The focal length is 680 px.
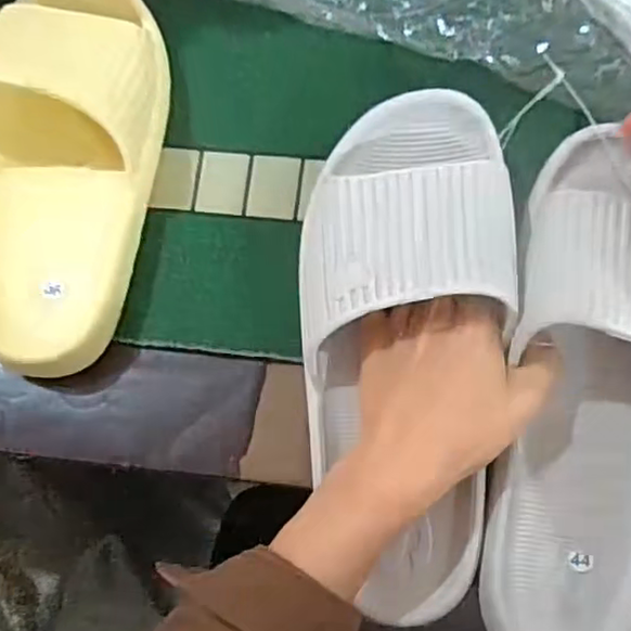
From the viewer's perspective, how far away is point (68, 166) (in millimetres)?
430

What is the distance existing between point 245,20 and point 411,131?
0.147 m

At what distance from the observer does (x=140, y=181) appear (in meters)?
0.425

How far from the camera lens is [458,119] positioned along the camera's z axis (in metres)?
0.397

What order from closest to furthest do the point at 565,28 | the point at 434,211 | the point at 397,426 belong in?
the point at 397,426 → the point at 434,211 → the point at 565,28

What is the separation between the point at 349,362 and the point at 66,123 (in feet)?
0.673

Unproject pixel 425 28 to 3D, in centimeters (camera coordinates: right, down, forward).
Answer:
(6.8, -16.2, 45.7)

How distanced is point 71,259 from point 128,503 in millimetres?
370

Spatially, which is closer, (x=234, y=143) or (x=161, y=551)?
(x=234, y=143)

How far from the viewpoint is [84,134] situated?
16.56 inches

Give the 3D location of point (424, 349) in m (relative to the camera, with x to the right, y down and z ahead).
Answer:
(0.054, 0.020, 0.337)

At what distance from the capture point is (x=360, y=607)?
324mm

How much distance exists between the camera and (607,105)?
16.96 inches

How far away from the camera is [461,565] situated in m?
0.329

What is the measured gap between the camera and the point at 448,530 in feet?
1.112

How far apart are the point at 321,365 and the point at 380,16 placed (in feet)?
0.739

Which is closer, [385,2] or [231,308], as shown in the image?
[231,308]

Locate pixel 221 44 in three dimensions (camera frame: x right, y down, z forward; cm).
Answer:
(-5.6, -15.7, 47.6)

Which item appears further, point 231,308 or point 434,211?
point 231,308

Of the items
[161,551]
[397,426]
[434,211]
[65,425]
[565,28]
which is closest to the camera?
[397,426]

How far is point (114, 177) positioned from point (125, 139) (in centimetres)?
2.1

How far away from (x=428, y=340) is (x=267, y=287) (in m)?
0.108

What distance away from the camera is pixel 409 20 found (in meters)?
0.458
